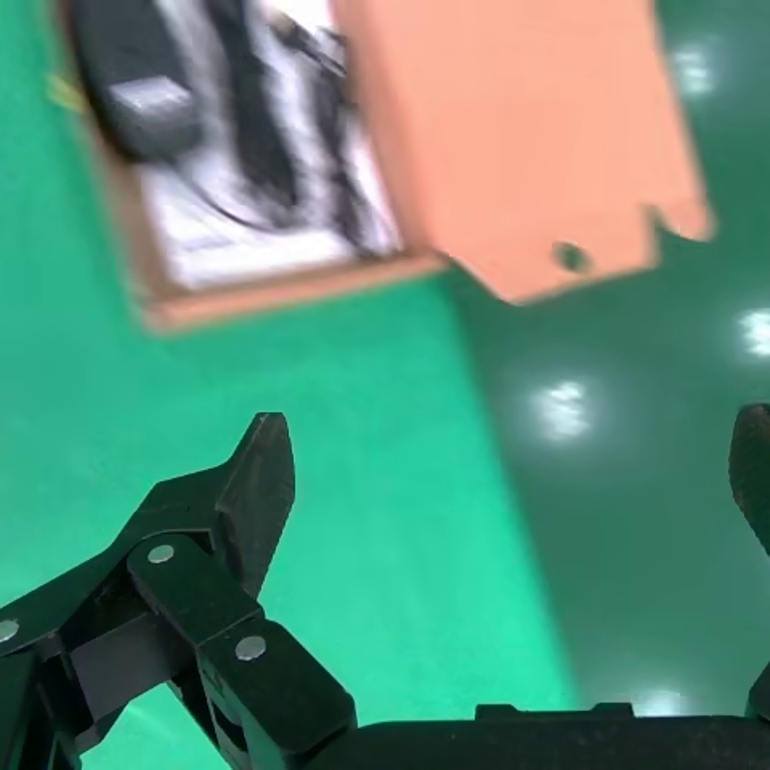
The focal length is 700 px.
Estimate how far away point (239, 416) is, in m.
0.424
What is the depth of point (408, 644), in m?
0.461
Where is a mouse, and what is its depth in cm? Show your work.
Location: (129, 60)
Opposite edges: (85, 96), (181, 59)
Size in the image = √((181 - 85)² + (96 - 59)²) = 103 px
Actual size ≈ 5.7 cm
Distance = focal length · actual size / size in the image = 700 · 5.7 / 103 = 38.7 cm
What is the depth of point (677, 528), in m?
0.592
